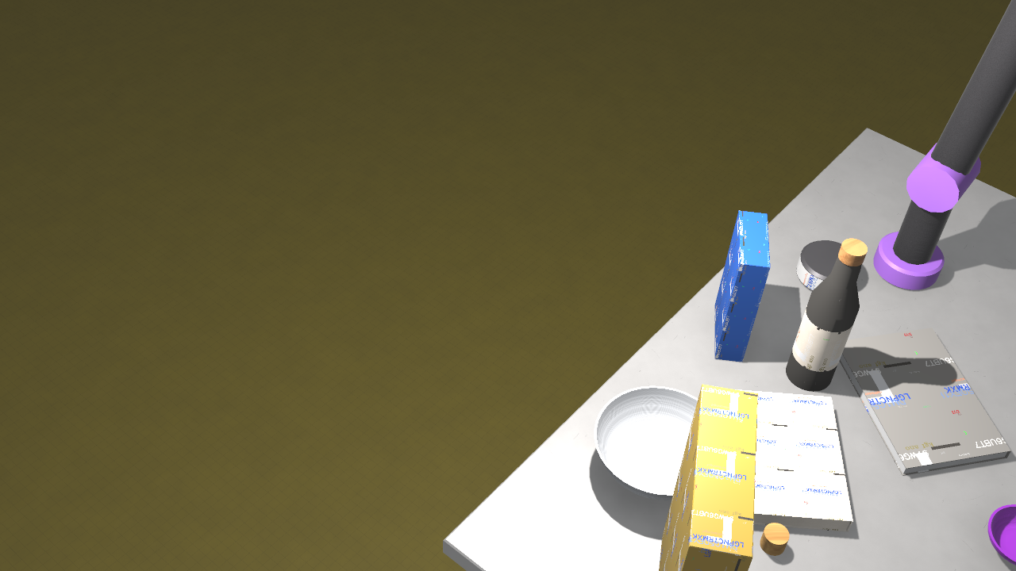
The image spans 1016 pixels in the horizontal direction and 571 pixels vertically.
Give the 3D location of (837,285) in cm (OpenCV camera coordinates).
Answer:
(39.3, 0.0, 134.9)

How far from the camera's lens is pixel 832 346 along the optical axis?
1.402m

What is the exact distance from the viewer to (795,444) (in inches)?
54.15

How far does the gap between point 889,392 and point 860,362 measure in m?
0.058

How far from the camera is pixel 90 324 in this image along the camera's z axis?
253.7 cm

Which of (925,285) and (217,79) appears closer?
(925,285)

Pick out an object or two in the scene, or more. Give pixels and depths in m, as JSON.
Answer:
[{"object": "book", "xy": [921, 402], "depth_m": 1.439}]

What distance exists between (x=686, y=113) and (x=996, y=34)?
1854 millimetres

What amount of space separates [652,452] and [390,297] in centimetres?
134.4

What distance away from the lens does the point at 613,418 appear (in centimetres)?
137.8

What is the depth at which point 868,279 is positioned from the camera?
63.57 inches

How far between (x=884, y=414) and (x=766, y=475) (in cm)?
19.7

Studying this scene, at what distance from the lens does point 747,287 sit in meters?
1.396

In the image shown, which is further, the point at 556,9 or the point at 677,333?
the point at 556,9

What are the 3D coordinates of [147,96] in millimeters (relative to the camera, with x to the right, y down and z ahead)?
(-1001, -525, 3132)

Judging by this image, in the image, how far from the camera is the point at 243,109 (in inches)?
122.45

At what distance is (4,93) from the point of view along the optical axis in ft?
10.216
